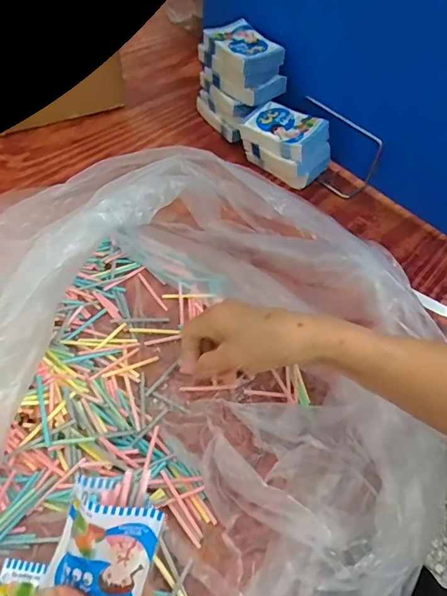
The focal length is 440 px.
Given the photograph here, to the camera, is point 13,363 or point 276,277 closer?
point 13,363

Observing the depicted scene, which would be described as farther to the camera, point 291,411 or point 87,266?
point 87,266

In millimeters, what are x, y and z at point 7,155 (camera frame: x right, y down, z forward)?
(-322, -212, 657)

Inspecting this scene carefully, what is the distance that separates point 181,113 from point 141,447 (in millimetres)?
556

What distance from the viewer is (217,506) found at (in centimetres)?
36.2

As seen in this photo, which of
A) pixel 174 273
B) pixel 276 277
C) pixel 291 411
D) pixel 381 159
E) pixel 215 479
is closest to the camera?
pixel 215 479

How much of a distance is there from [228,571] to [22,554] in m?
0.161

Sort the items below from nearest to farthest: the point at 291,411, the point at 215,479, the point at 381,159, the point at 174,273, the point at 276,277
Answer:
the point at 215,479 < the point at 291,411 < the point at 276,277 < the point at 174,273 < the point at 381,159

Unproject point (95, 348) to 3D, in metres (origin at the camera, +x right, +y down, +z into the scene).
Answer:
(-0.132, 0.052, 0.457)

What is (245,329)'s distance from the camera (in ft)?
1.243

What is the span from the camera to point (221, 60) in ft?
2.072

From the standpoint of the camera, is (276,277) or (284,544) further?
(276,277)

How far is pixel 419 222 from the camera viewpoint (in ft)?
1.999

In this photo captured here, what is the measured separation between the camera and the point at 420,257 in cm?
58.3

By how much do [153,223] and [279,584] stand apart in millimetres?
390

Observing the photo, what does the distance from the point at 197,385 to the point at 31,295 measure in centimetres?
18.9

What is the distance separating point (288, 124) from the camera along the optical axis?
623 mm

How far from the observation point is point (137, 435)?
401mm

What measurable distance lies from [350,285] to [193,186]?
0.647ft

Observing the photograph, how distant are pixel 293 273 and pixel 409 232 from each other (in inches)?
9.14

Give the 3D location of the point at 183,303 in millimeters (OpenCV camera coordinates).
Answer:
(-45, 7, 500)

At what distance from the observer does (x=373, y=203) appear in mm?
640

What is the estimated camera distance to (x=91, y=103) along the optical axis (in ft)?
2.304
